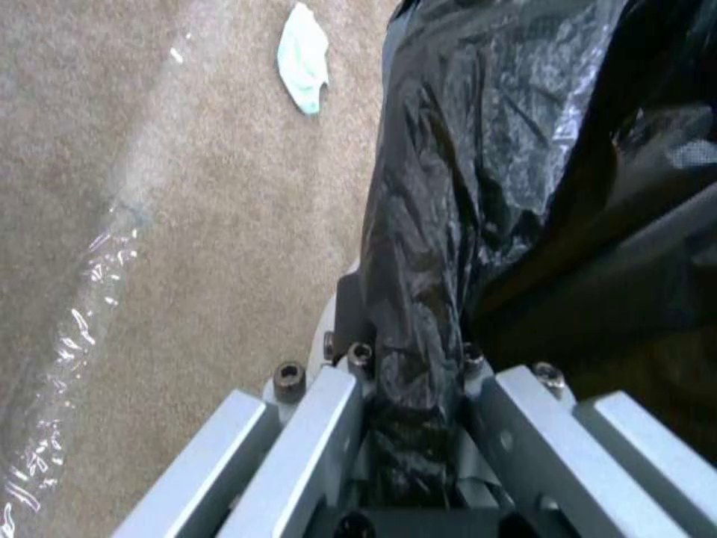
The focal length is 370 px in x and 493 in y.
lens-to-point (78,466) distance ... 29.0 cm.
deeper of point (319,201) and point (107,344) ... Point (319,201).
point (222,347) distance from viewpoint ... 37.0 cm.
line length point (222,347) to point (30,312) ... 15.6 cm.
more distant of point (294,226) / point (30,312) ... Point (294,226).
estimated depth of point (18,90) ... 33.8 cm.
distance point (107,344) to point (319,201) ... 26.0 cm.
real distance point (294,226) to point (78,466) ... 26.8 cm.
